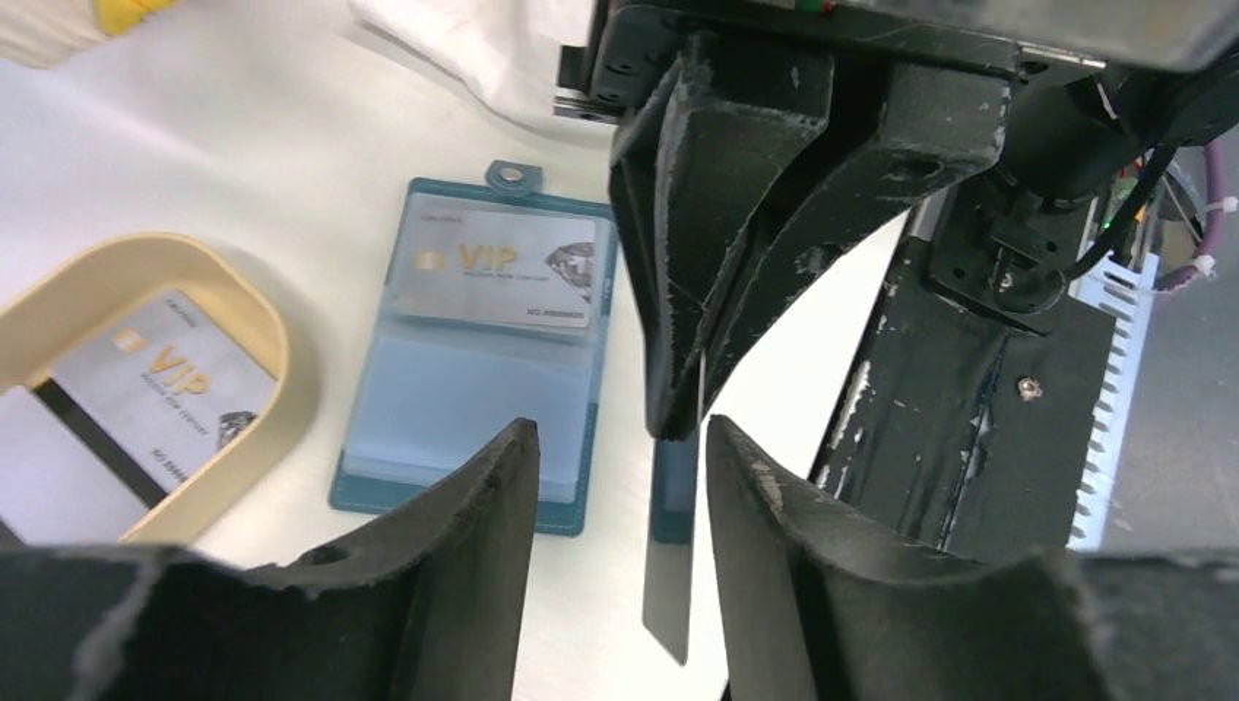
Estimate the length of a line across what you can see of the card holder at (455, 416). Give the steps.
Physical span ≈ 10.1 cm
Opposite edges: (374, 329), (605, 360)
Span in the image = sqrt((605 - 374)^2 + (360 - 329)^2) = 233 px
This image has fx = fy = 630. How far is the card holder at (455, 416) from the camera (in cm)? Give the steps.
Distance = focal length * physical span / span in the image = 630 * 10.1 / 233 = 27.3 cm
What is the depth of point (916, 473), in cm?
28.5
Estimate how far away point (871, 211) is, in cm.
11.4
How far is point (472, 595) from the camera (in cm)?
8.4
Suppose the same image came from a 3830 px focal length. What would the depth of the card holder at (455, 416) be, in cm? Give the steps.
Distance = focal length * physical span / span in the image = 3830 * 10.1 / 233 = 166.0 cm
